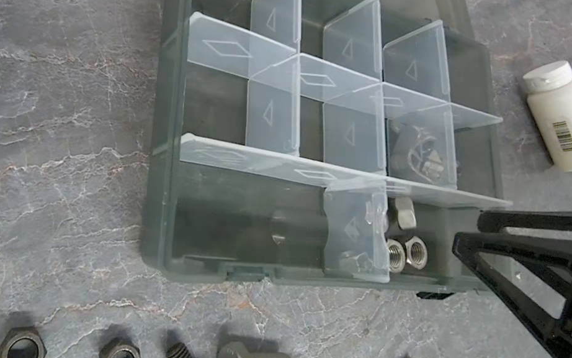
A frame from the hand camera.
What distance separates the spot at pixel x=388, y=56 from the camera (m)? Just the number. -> 0.393
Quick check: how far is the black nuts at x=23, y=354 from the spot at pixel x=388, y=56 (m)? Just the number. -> 0.348
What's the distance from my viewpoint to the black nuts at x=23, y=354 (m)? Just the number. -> 0.192
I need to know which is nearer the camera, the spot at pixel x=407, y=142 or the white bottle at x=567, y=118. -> spot at pixel x=407, y=142
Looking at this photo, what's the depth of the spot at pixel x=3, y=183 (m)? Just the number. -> 0.193
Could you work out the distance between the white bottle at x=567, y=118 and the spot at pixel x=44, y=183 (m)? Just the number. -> 0.528
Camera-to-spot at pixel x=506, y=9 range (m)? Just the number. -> 0.560
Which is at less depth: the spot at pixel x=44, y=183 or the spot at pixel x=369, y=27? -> spot at pixel x=44, y=183
